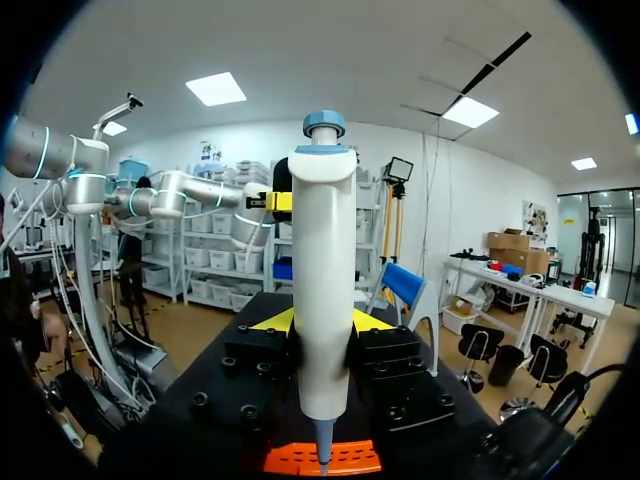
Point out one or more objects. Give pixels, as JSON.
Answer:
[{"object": "pipette", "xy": [323, 279]}]

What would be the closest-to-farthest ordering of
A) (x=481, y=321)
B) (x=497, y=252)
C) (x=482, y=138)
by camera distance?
(x=481, y=321)
(x=482, y=138)
(x=497, y=252)

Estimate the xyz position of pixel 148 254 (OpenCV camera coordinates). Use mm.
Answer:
(-2754, 327, 2447)

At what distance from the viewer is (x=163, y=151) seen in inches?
105.15

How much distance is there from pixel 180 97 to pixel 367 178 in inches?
107.91

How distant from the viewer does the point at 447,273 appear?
100.49 inches

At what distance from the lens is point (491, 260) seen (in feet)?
6.30

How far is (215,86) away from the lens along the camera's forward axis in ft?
5.54

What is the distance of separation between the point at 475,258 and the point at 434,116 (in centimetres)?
186.1

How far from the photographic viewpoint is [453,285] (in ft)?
9.05

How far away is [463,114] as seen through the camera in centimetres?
189.7

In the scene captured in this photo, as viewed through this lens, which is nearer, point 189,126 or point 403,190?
point 403,190

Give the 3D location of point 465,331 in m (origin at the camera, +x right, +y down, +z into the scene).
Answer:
(0.899, 0.623, 1.015)

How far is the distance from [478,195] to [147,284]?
536.7cm

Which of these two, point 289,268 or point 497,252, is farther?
point 497,252

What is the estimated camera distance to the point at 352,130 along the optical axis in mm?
2698

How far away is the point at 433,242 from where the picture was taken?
108.88 inches

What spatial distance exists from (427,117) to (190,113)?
3.30m
